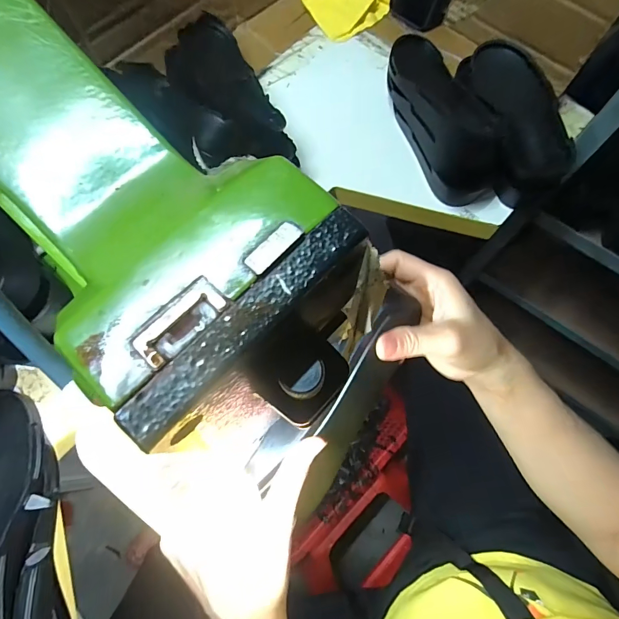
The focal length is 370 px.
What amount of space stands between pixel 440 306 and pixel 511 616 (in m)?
0.306

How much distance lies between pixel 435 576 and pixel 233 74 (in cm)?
66.6

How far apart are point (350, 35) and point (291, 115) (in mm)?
201

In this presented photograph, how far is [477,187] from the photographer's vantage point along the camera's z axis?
1.600 feet

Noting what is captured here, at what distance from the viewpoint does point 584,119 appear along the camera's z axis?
0.544 metres

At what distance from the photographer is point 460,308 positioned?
281 millimetres

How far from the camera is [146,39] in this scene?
532mm

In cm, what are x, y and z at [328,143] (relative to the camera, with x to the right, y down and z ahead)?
(2.8, -24.5, 55.3)

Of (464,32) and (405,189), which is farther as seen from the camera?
(464,32)

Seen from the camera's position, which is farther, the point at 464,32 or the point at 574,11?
the point at 464,32

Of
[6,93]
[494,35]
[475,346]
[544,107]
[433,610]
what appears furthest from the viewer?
[494,35]

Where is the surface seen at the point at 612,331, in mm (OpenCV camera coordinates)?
(632, 47, 781)

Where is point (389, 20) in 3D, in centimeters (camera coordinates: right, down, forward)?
(13.8, -49.6, 64.2)

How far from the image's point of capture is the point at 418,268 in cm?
28.8

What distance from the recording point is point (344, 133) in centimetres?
56.1

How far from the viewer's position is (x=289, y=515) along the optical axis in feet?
0.808

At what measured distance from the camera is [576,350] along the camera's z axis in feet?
2.991

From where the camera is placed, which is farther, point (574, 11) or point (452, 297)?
point (574, 11)

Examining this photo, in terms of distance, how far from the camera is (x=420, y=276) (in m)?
0.290

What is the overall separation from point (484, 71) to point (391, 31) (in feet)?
0.641

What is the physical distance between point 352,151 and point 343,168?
1.23 inches

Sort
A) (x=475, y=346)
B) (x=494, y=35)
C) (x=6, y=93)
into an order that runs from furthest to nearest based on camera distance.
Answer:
(x=494, y=35) > (x=475, y=346) > (x=6, y=93)

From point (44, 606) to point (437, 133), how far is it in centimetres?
62.4
